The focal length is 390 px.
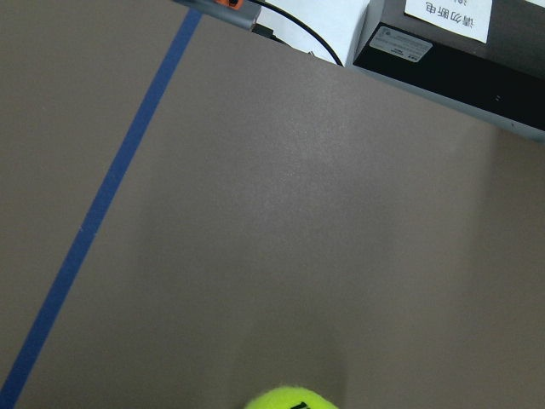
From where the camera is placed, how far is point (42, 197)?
23.3 centimetres

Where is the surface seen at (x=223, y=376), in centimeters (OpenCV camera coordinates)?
(-2.8, 10.0, 22.7)

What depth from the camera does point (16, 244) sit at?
225 mm

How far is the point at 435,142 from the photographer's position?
27.9cm

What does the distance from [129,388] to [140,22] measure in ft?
0.758

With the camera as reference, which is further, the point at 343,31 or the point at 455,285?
the point at 343,31

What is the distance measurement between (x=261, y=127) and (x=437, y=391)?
0.201 metres

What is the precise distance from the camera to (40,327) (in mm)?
218

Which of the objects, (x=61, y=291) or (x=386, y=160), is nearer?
(x=61, y=291)

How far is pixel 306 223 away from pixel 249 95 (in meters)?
0.094

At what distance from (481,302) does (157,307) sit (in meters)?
0.208

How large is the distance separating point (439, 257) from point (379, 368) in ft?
0.270

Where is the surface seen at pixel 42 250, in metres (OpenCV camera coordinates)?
(-0.133, 0.027, 0.227)

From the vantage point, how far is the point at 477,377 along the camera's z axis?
0.248 metres

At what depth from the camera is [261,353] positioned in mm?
232

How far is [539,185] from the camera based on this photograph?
285 millimetres

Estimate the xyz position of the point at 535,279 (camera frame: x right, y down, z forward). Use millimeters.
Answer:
(180, 52, 269)

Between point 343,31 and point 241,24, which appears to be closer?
point 241,24

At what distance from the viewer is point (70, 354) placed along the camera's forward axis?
218 millimetres

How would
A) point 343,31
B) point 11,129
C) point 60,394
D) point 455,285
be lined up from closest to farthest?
point 60,394 → point 11,129 → point 455,285 → point 343,31

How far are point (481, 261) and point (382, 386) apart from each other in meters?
0.107

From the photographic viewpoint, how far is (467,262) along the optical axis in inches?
10.39

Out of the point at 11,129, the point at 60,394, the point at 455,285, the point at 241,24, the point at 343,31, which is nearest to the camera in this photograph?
the point at 60,394
